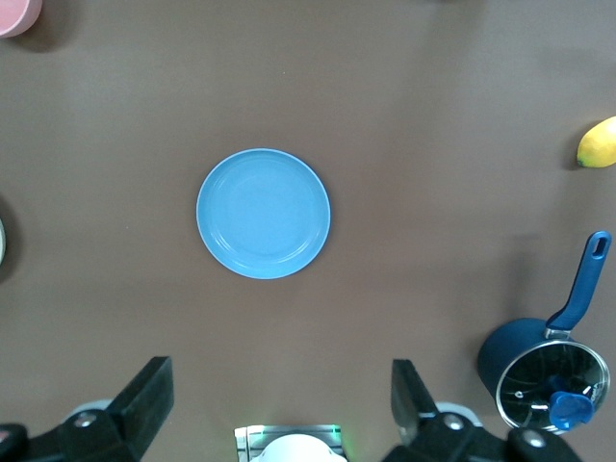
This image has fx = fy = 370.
### Which way is the blue plate seen at 263,212 from the hand, and how far along each of the hand's axes? Answer in cm. Round it.
6 cm left, then 4 cm up, then 41 cm forward

